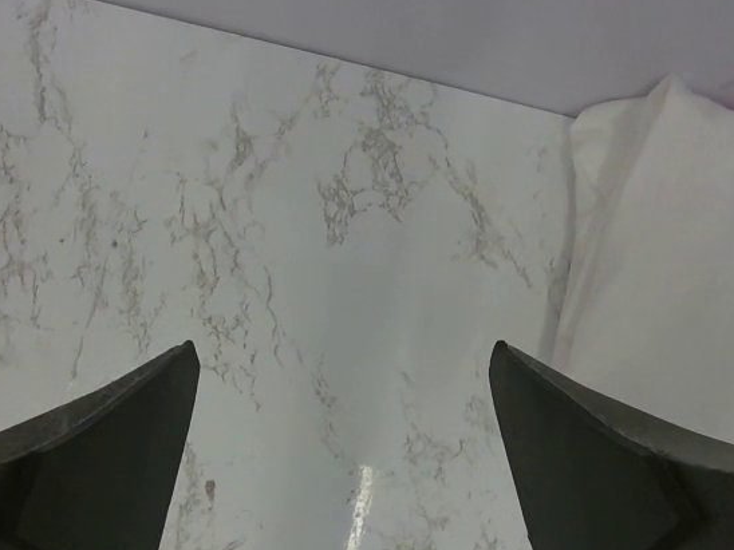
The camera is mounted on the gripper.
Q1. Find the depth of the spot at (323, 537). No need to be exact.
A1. 34 centimetres.

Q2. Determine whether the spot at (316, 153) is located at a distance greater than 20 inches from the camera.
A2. Nope.

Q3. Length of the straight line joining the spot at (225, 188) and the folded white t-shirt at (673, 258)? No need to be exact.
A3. 30 centimetres.

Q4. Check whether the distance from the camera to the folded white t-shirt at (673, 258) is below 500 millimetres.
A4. Yep.

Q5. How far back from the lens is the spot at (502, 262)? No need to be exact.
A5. 38 centimetres.

